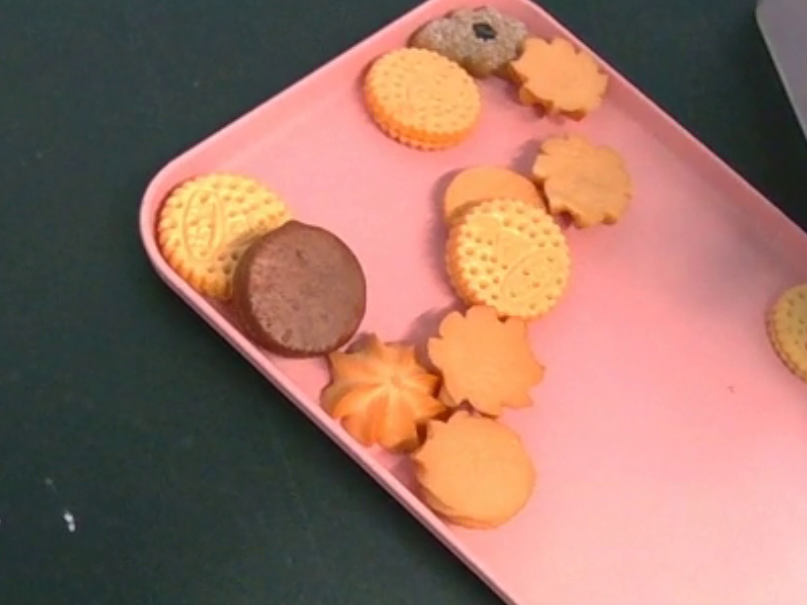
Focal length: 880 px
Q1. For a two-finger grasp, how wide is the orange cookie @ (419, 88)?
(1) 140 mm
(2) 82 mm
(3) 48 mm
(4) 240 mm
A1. (3) 48 mm

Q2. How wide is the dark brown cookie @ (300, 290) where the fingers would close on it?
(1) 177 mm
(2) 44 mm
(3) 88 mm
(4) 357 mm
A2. (2) 44 mm

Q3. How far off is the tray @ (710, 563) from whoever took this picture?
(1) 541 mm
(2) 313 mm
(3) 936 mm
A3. (2) 313 mm

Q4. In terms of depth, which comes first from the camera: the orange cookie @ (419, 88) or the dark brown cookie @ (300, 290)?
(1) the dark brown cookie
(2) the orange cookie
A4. (1) the dark brown cookie

